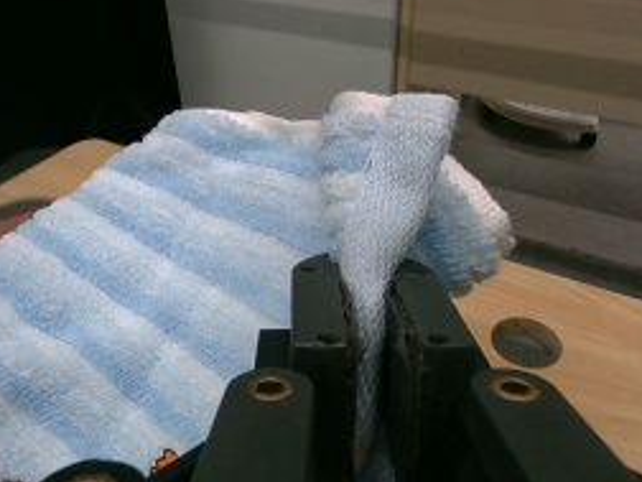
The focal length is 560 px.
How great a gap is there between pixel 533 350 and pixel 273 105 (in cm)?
134.1

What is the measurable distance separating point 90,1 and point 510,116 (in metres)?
1.279

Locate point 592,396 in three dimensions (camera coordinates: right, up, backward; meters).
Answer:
(0.178, -0.102, -0.361)

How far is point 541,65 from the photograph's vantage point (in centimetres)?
127.2

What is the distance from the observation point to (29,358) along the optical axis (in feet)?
0.425

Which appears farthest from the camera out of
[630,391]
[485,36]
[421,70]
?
[421,70]

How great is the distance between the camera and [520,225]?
1470 mm

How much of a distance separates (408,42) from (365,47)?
0.108 m

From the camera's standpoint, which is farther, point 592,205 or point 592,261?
point 592,205

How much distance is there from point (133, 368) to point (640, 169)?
184.4cm

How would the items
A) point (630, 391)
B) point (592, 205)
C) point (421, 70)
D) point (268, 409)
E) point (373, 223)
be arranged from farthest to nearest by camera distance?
point (592, 205), point (421, 70), point (630, 391), point (373, 223), point (268, 409)

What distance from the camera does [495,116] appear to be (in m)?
1.957

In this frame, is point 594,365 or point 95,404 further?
point 594,365

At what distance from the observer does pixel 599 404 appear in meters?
0.356

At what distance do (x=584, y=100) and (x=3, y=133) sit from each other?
1427 millimetres

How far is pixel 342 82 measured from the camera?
1497 mm

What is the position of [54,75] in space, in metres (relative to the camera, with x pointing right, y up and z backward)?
(-0.695, 0.432, -1.444)

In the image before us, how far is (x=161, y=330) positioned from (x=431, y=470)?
0.281 feet

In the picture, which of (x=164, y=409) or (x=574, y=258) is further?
(x=574, y=258)

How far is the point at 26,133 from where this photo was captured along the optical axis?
4.833 ft

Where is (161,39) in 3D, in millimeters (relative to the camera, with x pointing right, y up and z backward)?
(-411, 519, -1441)

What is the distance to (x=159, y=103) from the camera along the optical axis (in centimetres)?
153.7

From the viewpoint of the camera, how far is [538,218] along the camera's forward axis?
4.899ft
